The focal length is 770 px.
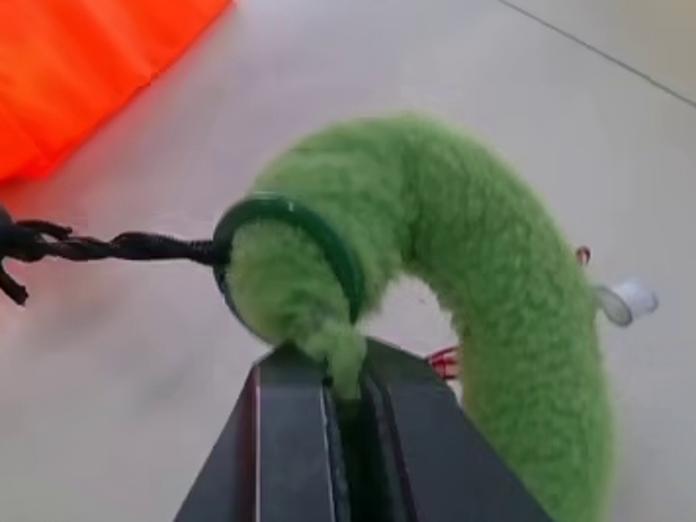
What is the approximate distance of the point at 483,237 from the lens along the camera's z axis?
0.108 meters

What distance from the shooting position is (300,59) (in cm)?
27.8

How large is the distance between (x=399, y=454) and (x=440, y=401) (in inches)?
0.49

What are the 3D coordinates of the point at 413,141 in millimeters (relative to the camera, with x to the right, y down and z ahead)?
(9, -17, 110)

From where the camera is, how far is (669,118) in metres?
0.278

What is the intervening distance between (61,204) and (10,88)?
43mm

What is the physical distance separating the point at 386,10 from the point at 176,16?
0.272 ft

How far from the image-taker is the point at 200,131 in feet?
0.801

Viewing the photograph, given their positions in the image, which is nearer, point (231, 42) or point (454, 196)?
point (454, 196)

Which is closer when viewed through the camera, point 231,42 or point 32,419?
point 32,419

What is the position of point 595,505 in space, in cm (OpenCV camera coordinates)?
(3.3, 3.3, 10.5)

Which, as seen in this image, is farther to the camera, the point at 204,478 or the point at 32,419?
the point at 32,419

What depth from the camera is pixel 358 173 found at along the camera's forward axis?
106 mm

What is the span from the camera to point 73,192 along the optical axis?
218 mm

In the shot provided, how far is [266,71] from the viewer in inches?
10.66

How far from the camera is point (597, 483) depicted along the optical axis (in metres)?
0.104

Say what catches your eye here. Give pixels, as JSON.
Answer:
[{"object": "thin black cord", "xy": [85, 245]}, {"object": "fuzzy green ring", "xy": [481, 255]}]

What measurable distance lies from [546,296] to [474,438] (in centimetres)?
3.7
